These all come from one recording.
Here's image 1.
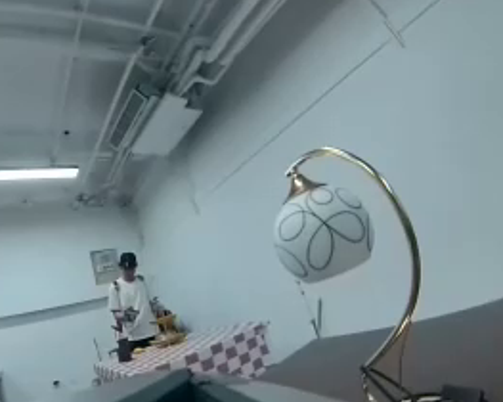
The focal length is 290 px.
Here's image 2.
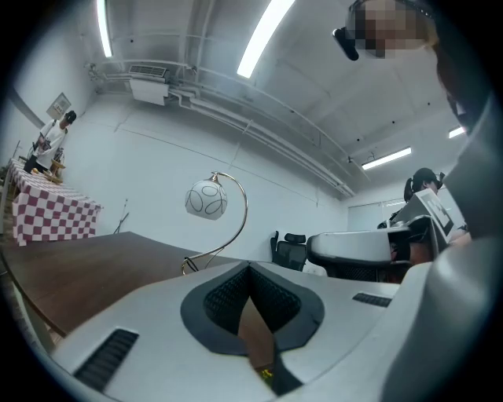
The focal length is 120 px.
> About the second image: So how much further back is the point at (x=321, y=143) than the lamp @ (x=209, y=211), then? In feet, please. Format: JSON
{"value_ft": 7.5}
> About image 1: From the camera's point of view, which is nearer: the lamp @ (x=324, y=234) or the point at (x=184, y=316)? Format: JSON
{"value": "lamp @ (x=324, y=234)"}
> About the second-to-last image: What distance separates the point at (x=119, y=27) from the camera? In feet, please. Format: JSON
{"value_ft": 7.2}
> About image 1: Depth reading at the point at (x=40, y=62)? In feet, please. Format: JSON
{"value_ft": 6.6}
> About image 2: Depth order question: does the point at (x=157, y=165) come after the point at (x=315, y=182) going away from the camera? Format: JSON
{"value": false}
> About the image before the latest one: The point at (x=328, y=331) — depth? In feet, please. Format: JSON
{"value_ft": 6.9}
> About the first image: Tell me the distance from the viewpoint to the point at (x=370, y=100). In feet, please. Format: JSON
{"value_ft": 6.0}
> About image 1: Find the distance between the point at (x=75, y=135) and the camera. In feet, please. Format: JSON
{"value_ft": 9.8}
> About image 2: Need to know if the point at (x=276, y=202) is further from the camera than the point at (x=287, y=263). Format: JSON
{"value": true}
